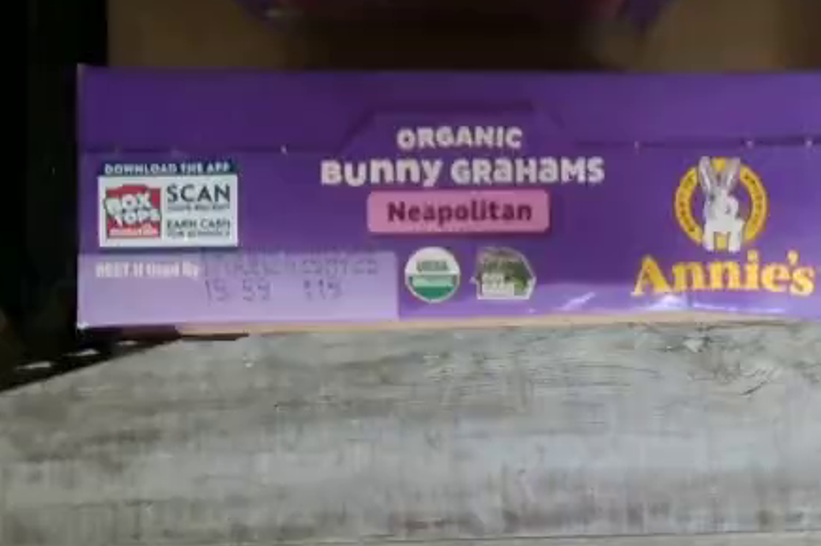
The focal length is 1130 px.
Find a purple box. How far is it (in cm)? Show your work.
Location: (249, 198)
Endpoints: (466, 74), (466, 317)
Apparent size = 317 - 74 = 243 px
True size ≈ 4.3 cm
Depth = focal length × true size / apparent size = 1130 × 4.3 / 243 = 20.0 cm
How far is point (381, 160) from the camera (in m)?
0.199
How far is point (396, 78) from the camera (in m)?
0.200
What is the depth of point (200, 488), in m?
0.470
